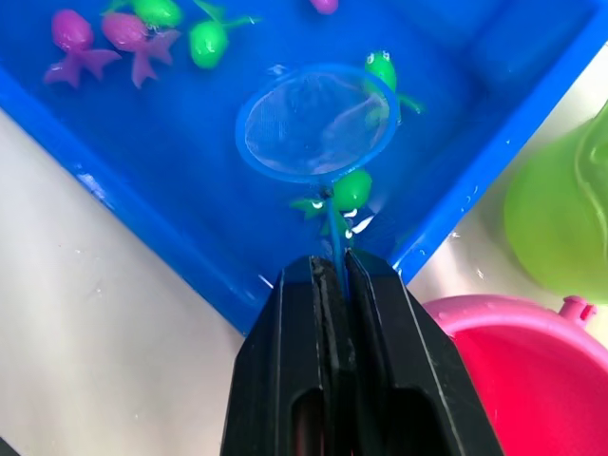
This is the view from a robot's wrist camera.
Let me know the depth of the surface at <364, 15>.
~20.4 centimeters.
Tell me the distance from the camera to the surface at <325, 81>.
~16.6 centimeters.
How far off is the surface at <68, 72> from whoever took this picture?
~17.0 centimeters.
How much is the distance from the surface at <325, 81> to the surface at <364, 15>?
~6.8 centimeters.
Give the depth of the surface at <262, 162> relative to the camera.
~15.3 centimeters.
What distance is the surface at <576, 65> from the camera at?
~14.4 centimeters.
Say which is more distant from the camera: the surface at <599, 195> or the surface at <439, 286>.
The surface at <439, 286>.
Please compute the straight-line distance between the surface at <439, 286> and the surface at <68, 72>.
~21.0 centimeters.
